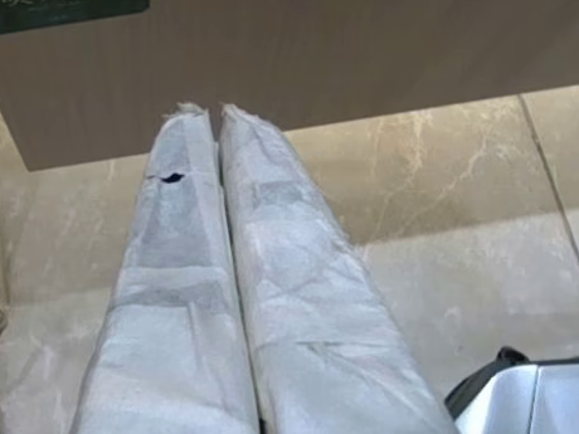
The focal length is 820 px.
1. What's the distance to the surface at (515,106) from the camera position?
895 millimetres.
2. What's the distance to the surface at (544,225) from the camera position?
876 millimetres.
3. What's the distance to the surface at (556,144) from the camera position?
908 millimetres.
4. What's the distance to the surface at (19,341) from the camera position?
756 millimetres.
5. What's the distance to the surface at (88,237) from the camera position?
803 millimetres.
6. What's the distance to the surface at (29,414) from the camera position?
736 millimetres.
